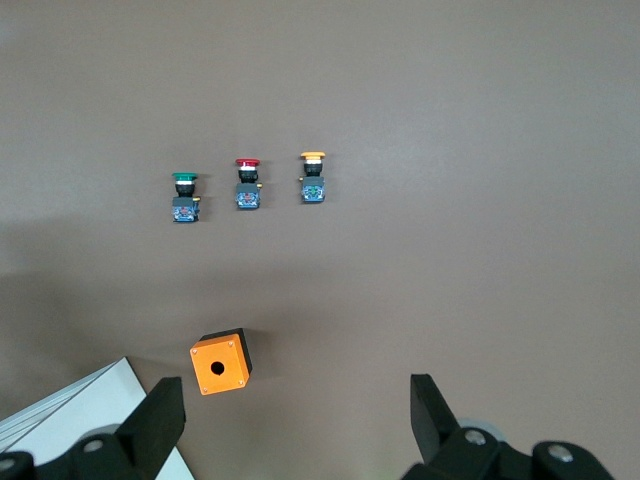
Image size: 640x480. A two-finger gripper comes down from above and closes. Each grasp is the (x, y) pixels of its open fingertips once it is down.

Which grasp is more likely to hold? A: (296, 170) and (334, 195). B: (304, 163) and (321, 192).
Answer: A

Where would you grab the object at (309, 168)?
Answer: [[296, 177], [329, 177]]

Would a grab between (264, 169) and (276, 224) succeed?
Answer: No

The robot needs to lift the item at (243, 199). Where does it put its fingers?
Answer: [[233, 183], [267, 184]]

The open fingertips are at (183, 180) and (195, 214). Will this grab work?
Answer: No

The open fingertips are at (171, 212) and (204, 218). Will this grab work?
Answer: Yes

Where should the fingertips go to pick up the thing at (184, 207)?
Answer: [[167, 199], [211, 199]]

